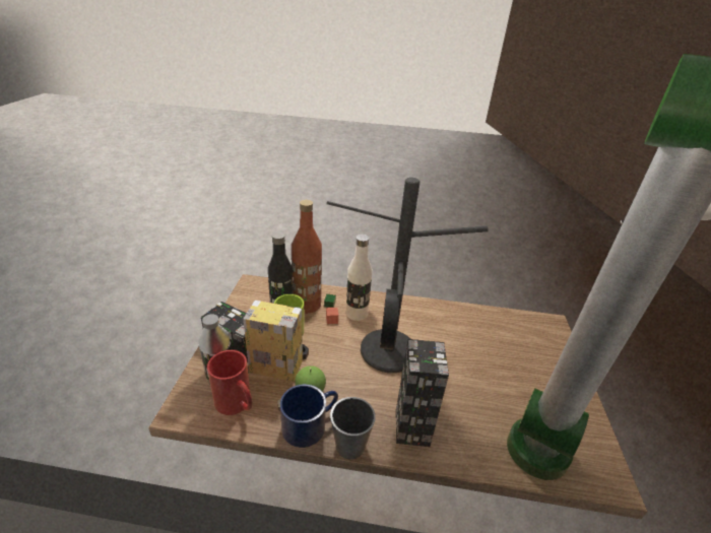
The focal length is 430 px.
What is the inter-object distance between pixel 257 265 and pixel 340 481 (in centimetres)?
137.6

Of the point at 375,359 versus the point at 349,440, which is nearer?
the point at 349,440

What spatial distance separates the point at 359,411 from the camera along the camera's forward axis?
801 mm

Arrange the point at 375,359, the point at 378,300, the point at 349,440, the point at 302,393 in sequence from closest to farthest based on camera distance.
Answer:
the point at 349,440
the point at 302,393
the point at 375,359
the point at 378,300

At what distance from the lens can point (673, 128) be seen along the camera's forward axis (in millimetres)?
397

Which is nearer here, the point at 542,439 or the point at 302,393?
the point at 542,439

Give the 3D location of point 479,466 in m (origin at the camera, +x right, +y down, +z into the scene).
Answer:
(0.227, 0.367, 0.793)

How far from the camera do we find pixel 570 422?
710 millimetres

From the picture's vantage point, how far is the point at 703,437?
5.672 feet

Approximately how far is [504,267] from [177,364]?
6.299ft

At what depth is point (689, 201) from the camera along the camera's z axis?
0.432 meters

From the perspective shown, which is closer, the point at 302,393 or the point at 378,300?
the point at 302,393

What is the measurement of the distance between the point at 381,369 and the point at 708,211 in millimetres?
680

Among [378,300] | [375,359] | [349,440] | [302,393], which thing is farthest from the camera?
[378,300]

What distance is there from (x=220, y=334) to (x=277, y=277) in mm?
214

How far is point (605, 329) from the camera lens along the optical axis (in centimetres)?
56.6

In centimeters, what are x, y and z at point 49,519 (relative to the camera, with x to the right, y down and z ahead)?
(-16.0, 13.2, 22.3)

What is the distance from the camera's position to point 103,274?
2352mm

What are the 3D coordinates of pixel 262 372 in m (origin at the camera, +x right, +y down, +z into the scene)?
(-0.203, 0.229, 0.927)

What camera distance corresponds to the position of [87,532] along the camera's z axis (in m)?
0.225

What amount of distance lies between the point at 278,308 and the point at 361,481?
916 millimetres

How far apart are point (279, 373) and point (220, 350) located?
0.458ft

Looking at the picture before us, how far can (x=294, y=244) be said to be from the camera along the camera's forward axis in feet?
3.321
